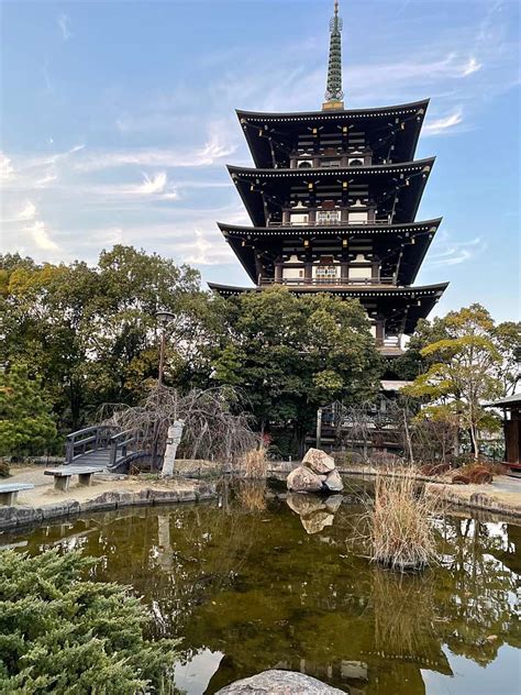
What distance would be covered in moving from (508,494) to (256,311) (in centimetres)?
846

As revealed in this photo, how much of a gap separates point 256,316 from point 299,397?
3099 millimetres

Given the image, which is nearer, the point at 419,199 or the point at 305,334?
the point at 305,334

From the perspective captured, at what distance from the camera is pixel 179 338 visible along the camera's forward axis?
45.1 ft

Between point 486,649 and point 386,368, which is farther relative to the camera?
point 386,368

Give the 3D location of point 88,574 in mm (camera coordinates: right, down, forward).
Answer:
(-1692, 2232, 4457)

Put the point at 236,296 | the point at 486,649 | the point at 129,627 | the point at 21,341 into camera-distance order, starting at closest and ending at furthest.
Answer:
1. the point at 129,627
2. the point at 486,649
3. the point at 21,341
4. the point at 236,296

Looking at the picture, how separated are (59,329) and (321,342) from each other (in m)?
7.73

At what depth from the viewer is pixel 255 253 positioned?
18875 mm

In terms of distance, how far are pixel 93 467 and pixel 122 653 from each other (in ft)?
23.6

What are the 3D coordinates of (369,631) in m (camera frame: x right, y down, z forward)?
(0.88, 2.28, 3.63)

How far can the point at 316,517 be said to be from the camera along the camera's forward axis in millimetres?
7711

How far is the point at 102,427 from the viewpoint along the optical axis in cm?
1006

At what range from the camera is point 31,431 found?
952cm

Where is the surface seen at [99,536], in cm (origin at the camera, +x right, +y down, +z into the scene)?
(-211, 246, 593)

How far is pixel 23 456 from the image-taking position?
1136cm

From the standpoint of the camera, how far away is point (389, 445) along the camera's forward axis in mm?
15203

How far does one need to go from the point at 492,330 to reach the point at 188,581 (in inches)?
456

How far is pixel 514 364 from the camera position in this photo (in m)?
15.6

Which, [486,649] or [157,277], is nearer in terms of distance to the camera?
[486,649]

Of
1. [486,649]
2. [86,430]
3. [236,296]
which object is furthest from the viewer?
[236,296]

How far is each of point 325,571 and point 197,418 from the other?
5.56m

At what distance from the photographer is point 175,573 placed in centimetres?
467
